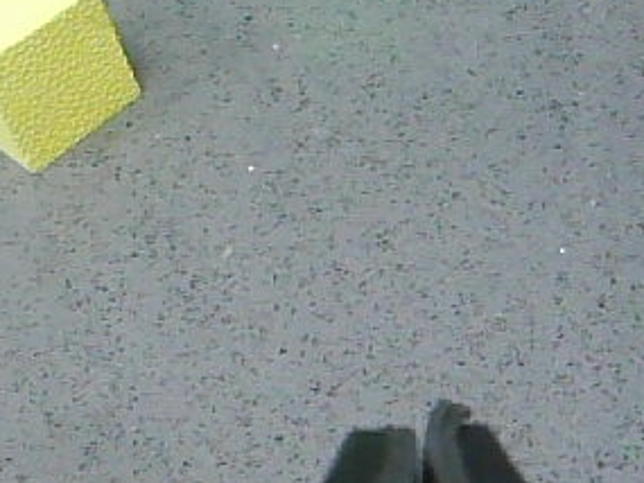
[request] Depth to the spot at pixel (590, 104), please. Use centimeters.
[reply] Its depth is about 45.0cm.
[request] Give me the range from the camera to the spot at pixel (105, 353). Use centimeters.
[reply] Roughly 41.7cm from the viewpoint.
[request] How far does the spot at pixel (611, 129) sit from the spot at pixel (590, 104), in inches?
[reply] It comes to 0.6in.
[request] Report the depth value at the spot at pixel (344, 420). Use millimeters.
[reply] It's about 378mm away.
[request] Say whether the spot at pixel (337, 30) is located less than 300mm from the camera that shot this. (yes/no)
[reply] No
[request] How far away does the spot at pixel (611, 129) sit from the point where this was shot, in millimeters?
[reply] Close to 440mm.
